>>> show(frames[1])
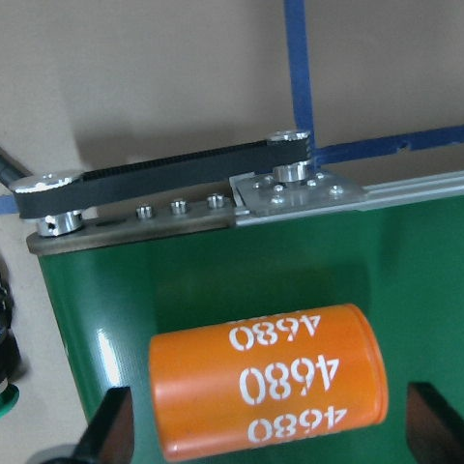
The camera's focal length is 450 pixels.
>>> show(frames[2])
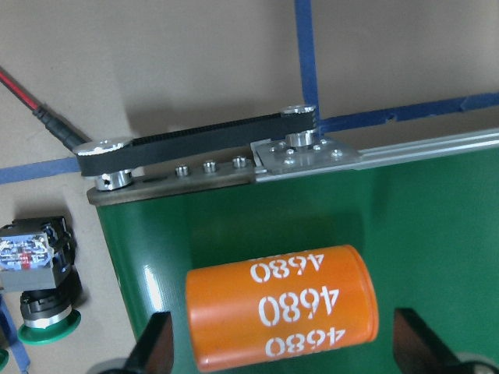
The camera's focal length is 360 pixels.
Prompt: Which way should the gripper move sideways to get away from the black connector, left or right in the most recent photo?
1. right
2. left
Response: 1. right

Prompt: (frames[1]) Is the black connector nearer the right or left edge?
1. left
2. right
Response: 1. left

